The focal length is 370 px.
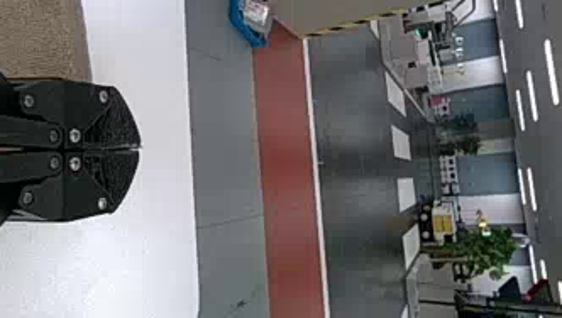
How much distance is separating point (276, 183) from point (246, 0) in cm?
109.8

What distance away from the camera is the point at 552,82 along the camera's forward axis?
703.1cm

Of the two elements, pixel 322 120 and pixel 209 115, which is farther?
pixel 322 120

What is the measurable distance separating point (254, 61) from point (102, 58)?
198.1 cm

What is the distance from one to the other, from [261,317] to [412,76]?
6992mm

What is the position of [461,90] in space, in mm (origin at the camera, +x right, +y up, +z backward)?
(6524, 2501, -13561)

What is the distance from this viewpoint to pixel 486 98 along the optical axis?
13.232 metres

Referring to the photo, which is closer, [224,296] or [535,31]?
[224,296]

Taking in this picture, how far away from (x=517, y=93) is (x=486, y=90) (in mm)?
2369

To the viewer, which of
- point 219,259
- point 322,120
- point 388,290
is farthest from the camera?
point 388,290

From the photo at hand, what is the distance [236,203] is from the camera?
1888 mm

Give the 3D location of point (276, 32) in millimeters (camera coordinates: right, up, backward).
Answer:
(-34, 886, -2553)

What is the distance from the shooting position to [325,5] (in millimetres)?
2395

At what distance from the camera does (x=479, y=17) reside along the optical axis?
13.049m

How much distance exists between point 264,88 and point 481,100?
13250 mm

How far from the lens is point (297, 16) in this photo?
2.514m

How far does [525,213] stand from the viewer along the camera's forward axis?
12.536 metres

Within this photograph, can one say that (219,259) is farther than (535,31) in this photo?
No

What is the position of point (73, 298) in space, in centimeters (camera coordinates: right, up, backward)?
(-15.2, -10.2, -26.2)

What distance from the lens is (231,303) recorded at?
1.765 meters

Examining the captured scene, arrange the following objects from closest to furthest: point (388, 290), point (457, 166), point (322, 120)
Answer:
point (322, 120) → point (388, 290) → point (457, 166)

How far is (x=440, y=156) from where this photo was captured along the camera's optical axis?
13973 mm

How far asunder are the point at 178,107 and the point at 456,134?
48.548 feet
